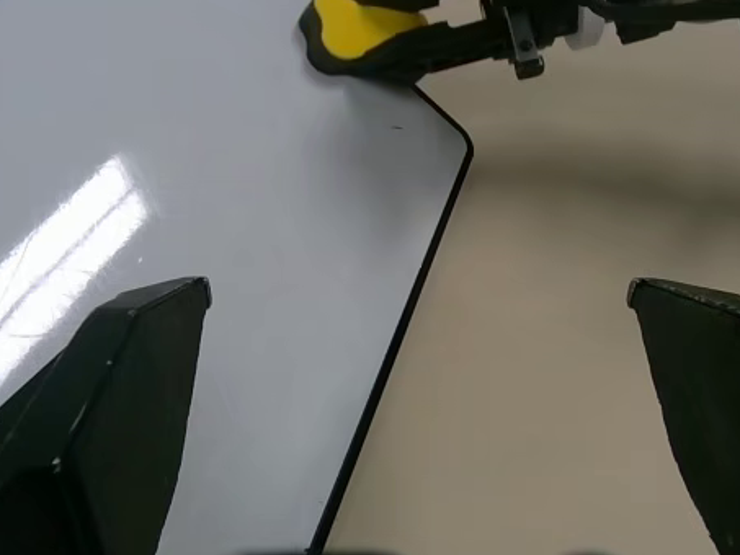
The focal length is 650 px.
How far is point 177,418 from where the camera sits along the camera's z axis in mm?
89

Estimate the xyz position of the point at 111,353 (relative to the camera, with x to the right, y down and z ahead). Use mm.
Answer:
(-28, 8, 70)

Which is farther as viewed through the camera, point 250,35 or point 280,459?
point 250,35

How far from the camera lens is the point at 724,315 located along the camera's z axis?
0.259 feet

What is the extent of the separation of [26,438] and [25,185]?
0.144 meters

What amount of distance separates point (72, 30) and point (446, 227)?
175 mm

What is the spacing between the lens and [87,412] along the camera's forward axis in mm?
63

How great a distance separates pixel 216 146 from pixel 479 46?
133 mm

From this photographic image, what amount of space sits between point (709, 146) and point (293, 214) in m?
0.249

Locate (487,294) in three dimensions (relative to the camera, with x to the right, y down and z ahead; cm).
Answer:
(5.0, 0.7, 27.5)

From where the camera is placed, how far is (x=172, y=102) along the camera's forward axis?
0.227 m

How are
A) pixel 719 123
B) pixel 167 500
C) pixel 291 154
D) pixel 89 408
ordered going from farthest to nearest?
1. pixel 719 123
2. pixel 291 154
3. pixel 167 500
4. pixel 89 408

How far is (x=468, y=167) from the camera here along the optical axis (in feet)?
1.070

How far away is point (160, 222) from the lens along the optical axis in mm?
204

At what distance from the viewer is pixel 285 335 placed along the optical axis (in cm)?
21.4

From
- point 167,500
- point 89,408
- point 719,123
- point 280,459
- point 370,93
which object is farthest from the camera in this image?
point 719,123

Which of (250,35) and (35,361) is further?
(250,35)

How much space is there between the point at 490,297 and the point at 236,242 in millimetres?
113

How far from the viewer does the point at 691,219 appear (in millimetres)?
309

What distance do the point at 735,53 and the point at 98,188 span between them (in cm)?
42.0

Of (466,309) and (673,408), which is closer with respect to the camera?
(673,408)

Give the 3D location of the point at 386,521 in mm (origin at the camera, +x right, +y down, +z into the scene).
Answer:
(5, 77, 205)

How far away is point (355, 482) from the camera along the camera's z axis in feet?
0.705
